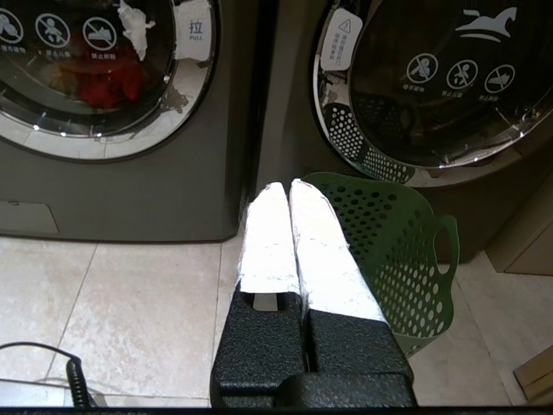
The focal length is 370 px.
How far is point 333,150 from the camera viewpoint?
776 mm

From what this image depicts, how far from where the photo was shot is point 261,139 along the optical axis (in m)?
0.79

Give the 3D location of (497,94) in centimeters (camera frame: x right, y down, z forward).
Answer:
(41.0, -21.0, 71.0)

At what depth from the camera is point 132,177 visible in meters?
0.83

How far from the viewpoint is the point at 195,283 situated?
3.078 feet

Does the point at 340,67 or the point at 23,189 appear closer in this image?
the point at 340,67

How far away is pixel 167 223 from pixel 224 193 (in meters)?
0.18

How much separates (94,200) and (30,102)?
10.10 inches

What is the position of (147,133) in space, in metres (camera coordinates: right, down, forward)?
(-0.262, -0.151, 0.748)

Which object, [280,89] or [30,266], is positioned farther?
[30,266]

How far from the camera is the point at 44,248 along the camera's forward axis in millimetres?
942

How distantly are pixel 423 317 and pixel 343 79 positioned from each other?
470mm

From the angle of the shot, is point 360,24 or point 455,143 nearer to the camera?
point 360,24

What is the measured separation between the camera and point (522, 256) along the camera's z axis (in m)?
1.06

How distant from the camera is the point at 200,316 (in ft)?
2.87

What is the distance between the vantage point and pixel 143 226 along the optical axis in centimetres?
94.3

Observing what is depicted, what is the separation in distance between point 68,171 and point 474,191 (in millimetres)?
916

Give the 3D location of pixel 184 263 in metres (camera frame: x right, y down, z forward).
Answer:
(-0.243, 0.146, 0.977)

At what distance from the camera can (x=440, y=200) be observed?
2.901 feet

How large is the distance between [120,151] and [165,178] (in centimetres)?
11.7

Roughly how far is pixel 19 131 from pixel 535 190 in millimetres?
1150
